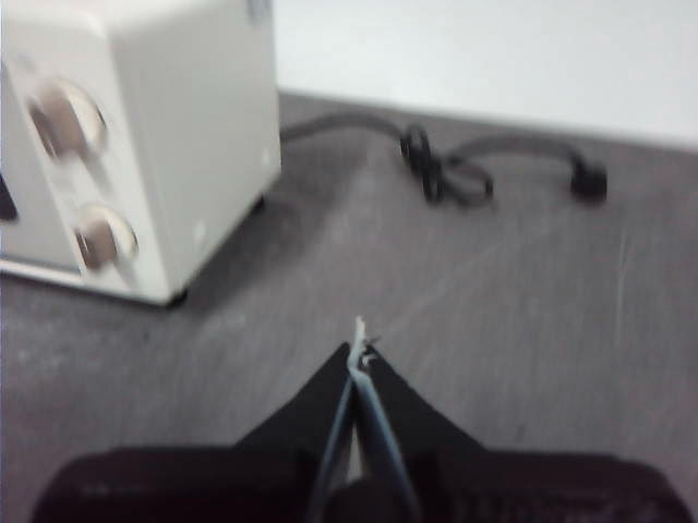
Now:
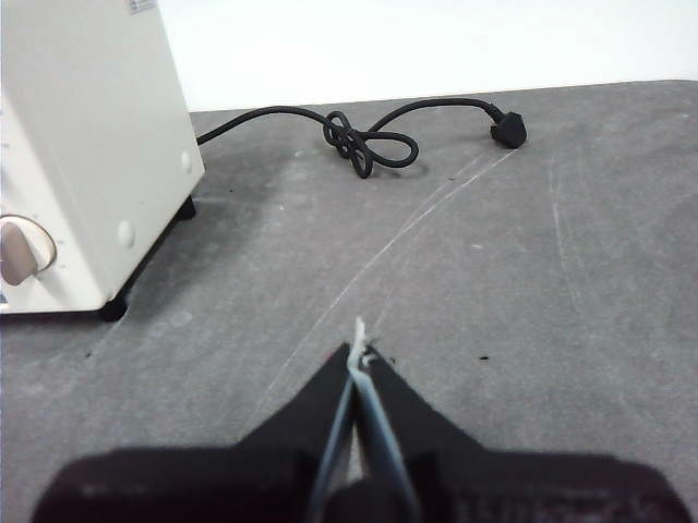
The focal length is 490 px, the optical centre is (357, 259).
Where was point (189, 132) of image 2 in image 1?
[272, 132]
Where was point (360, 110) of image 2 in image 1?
[439, 124]
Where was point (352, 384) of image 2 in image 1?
on the gripper
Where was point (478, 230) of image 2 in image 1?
[538, 285]
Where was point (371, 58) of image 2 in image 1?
[461, 73]
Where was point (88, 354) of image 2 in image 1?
[146, 338]
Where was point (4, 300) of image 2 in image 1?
[79, 273]
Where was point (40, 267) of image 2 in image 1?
[118, 253]
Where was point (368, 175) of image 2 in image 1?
[436, 201]
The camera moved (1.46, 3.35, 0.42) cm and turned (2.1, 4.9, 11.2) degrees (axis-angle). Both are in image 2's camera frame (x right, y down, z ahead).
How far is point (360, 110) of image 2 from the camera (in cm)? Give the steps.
Match in image 1: (439, 124)
Lens distortion: small
Corrected for the turn = (439, 124) rotated by (-2.1, -4.9, -11.2) degrees = (371, 135)
Parallax in y = 135 - 110 = 25 px
Pixels from centre = 135 - 259 = -124 px
Depth = (focal length * move down - pixels from centre * move ahead) / parallax = (490 * 3.35 - (-124) * 0.42) / 25 = (1641.5 - (-52.08)) / 25 = 1693.58 / 25 = 67.7 cm
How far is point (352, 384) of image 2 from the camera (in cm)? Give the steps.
Match in image 1: it moves with the camera, so can't triangulate
Estimated depth ~ 10.9 cm
